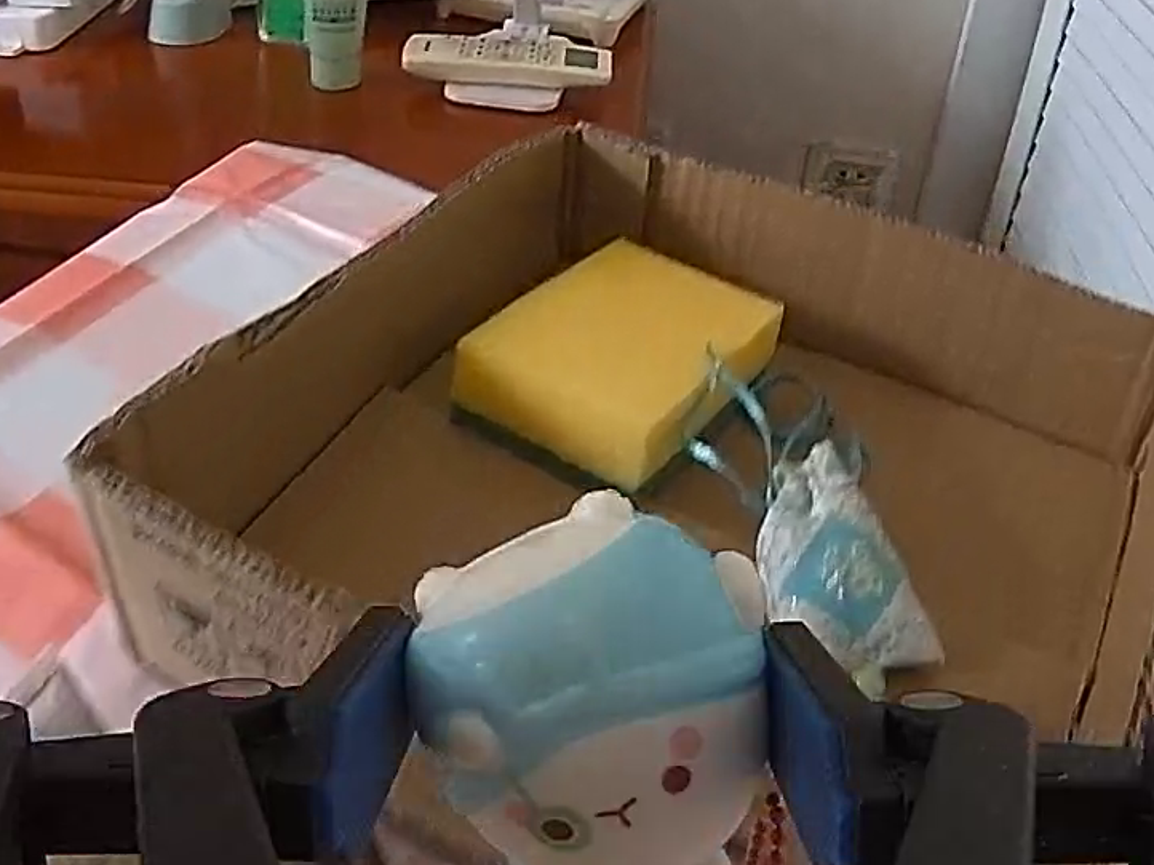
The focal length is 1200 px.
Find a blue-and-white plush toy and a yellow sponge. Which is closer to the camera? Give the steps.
Blue-and-white plush toy: pixel (590, 665), depth ≈ 11.9 cm
Yellow sponge: pixel (598, 370), depth ≈ 35.8 cm
Compare the depths: 11.9 < 35.8
Closer to the camera: blue-and-white plush toy
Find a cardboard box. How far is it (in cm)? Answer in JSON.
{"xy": [288, 485], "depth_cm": 35.5}
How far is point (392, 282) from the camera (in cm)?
37.3
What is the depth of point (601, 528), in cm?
13.0
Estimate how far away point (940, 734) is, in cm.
9.7
